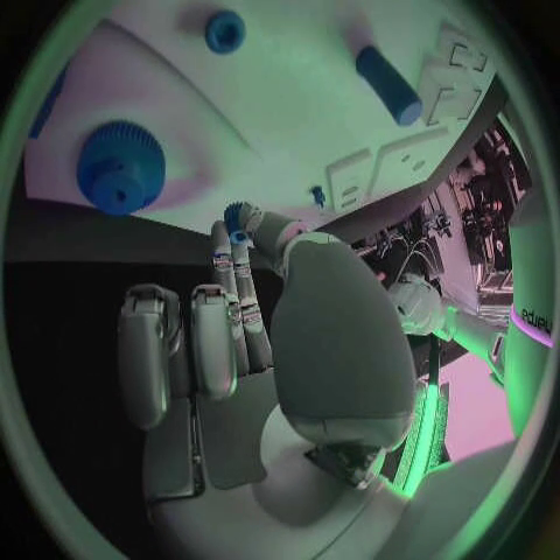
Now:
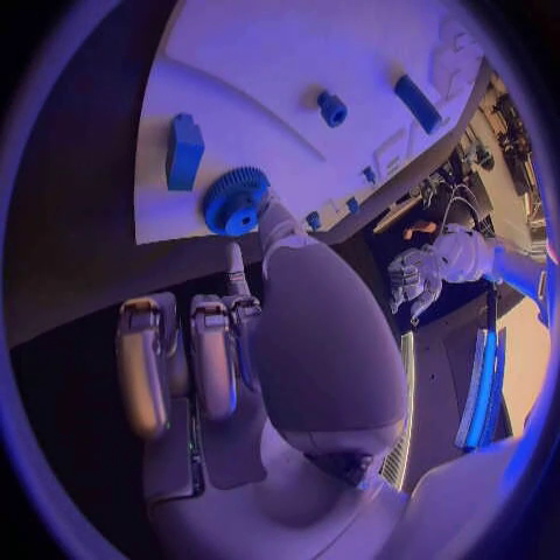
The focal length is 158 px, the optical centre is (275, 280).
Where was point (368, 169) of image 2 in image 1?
[317, 189]
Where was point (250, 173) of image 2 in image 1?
[127, 131]
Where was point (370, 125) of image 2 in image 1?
[322, 119]
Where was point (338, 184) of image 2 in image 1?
[276, 195]
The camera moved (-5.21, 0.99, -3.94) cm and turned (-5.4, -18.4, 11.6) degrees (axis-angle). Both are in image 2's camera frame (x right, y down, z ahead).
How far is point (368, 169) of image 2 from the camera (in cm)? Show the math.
In image 1: (317, 189)
Lens distortion: too large to triangulate
Depth ≈ 18.7 cm
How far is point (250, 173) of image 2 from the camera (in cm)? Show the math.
In image 1: (127, 131)
Lens distortion: too large to triangulate
Depth ≈ 10.4 cm
